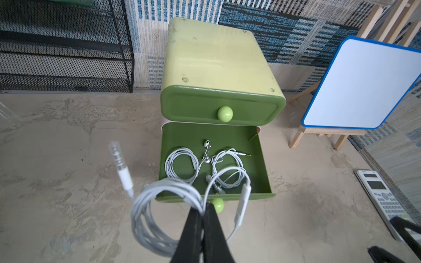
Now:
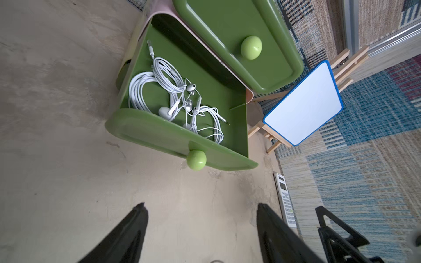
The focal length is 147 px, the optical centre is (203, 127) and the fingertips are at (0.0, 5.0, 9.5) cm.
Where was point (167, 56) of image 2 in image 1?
[182, 136]
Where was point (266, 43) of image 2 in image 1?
[236, 104]
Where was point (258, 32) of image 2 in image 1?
[224, 103]
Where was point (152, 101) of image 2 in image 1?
[182, 170]
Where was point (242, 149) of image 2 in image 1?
[265, 177]
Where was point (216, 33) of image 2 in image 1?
[198, 116]
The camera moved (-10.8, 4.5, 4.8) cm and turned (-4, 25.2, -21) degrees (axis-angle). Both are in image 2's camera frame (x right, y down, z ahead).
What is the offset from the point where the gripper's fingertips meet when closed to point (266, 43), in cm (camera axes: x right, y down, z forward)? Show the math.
Same point in image 1: (236, 104)
Lens distortion: small
Corrected for the turn = (236, 104) rotated by (4, -25.2, 21) degrees = (180, 95)
Parallax in x = 180 - 266 = -86 px
Pixels from centre = 180 - 203 = -23 px
Depth = (focal length * move right - pixels from centre * move ahead) / parallax = (147 * (-10.8) - (-23) * 4.8) / (-86) = (-1587.6 - (-110.4)) / (-86) = -1477.2 / (-86) = 17.2 cm
Right of the camera: about 7.4 cm
Down from the camera: about -9.2 cm
From the fingertips = (right, down, depth) - fingertips = (7.4, -9.2, 17.2) - (0.0, 5.0, 9.5) = (7.4, -14.2, 7.7) cm
If I closed now, would that point be between the fingertips? no
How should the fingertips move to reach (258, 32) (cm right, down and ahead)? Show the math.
Same point in image 1: (224, 103)
Lens distortion: small
Corrected for the turn = (224, 103) rotated by (4, -25.2, 21) degrees = (169, 89)
Parallax in x = 169 - 258 = -89 px
Pixels from centre = 169 - 203 = -34 px
Depth = (focal length * move right - pixels from centre * move ahead) / parallax = (147 * (-10.8) - (-34) * 4.8) / (-89) = (-1587.6 - (-163.2)) / (-89) = -1424.4 / (-89) = 16.0 cm
Right of the camera: about 6.1 cm
Down from the camera: about -9.7 cm
From the fingertips = (right, down, depth) - fingertips = (6.1, -9.7, 16.0) - (0.0, 5.0, 9.5) = (6.1, -14.7, 6.5) cm
If I closed now, would that point be between the fingertips? no
